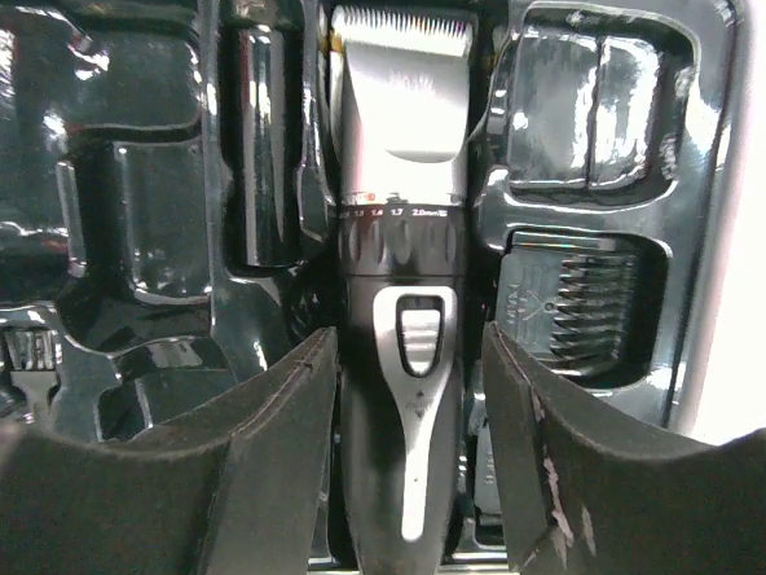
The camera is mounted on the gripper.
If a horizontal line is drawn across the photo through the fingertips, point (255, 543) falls below it.
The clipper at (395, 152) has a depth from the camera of 14.5 cm.
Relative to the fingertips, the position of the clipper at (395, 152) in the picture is higher.
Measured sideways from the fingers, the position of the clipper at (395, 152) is 0.4 cm left.
